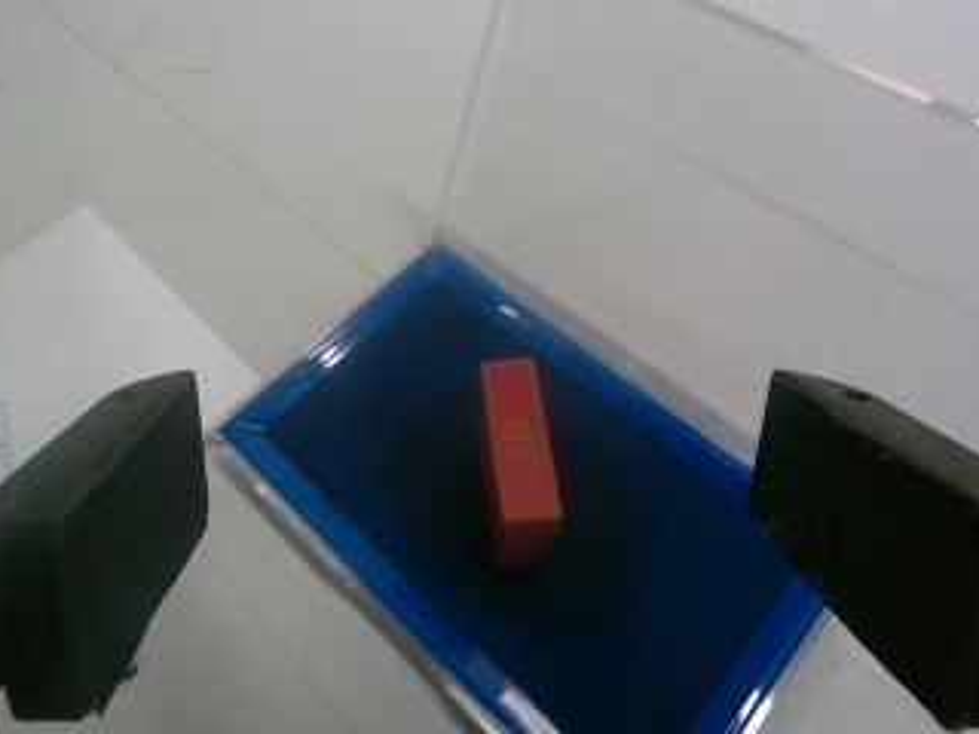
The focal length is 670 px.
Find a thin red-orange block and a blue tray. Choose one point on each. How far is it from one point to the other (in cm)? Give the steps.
Thin red-orange block: pixel (524, 500), depth: about 11.7 cm
Blue tray: pixel (647, 634), depth: about 14.2 cm
Difference across the image: about 4.6 cm
Depth difference = 14.2 - 11.7 = 2.5 cm
Distance = sqrt(difference across the image^2 + depth difference^2) = sqrt(4.6^2 + 2.5^2) = 5.2 cm
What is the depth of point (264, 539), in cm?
17.2
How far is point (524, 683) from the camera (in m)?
0.14
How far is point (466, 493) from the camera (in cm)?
16.0
